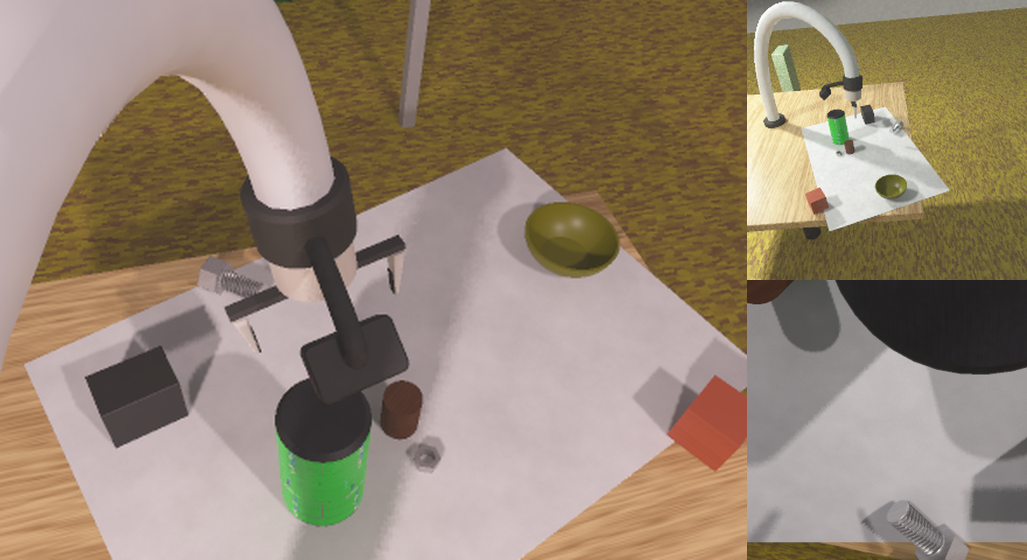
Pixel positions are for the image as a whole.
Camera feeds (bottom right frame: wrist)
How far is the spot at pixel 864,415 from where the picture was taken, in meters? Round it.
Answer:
Somewhere near 0.25 m.
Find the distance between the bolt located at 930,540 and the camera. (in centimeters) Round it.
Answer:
Maybe 28 cm.
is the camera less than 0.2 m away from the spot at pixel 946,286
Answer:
yes
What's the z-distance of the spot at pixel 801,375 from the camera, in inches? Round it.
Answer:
Approximately 9 in.
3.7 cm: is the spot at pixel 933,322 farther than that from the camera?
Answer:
yes
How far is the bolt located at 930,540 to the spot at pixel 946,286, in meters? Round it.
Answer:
Around 0.23 m, point to point.
